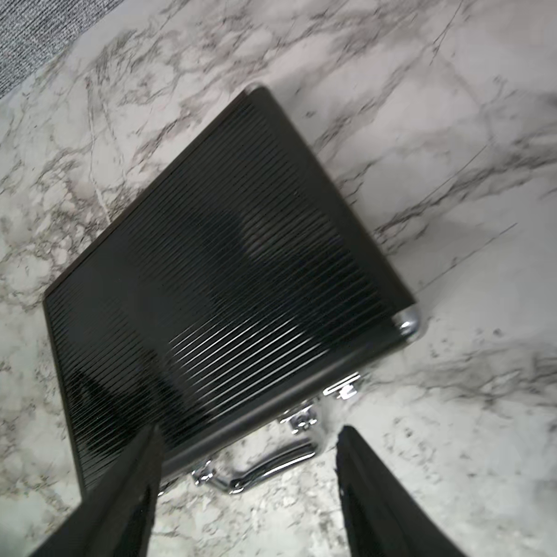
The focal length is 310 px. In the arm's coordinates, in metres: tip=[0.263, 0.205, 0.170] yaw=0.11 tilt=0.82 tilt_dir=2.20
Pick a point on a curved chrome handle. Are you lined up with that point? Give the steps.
Curved chrome handle: pixel (297, 453)
Going straight down, the gripper lands at: (353, 394)
Offset right in the picture ≈ -0.043 m
Offset up in the picture ≈ -0.043 m
Picture right, in the arm's axes = (cos(yaw), sin(yaw)) = (cos(0.11), sin(0.11)) = (0.994, 0.110)
Picture up, in the arm's axes = (-sin(yaw), cos(yaw)) = (-0.110, 0.994)
Move = offset right · picture right + offset up · picture up = -0.043 · (0.994, 0.110) + (-0.043) · (-0.110, 0.994) = (-0.038, -0.047) m
New position = tip + move = (0.263, 0.205) + (-0.038, -0.047) = (0.225, 0.158) m
Length of the move = √((-0.038)² + (-0.047)²) = 0.060 m
Lined up (within 0.02 m)? 0.060 ≥ 0.02, so no
